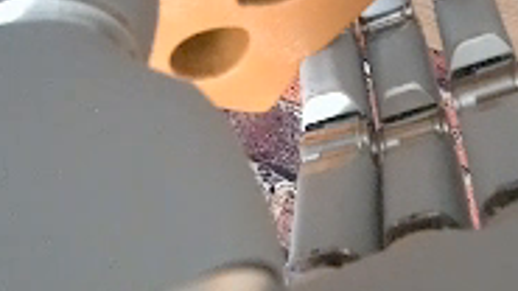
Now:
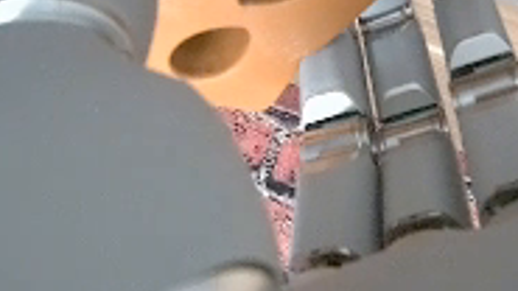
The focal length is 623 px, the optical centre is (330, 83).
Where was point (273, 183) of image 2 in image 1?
hidden
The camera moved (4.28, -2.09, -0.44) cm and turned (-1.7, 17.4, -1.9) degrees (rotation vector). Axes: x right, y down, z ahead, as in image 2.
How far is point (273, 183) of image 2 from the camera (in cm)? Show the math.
Same point in image 1: hidden, so can't triangulate
Depth ≈ 60.6 cm
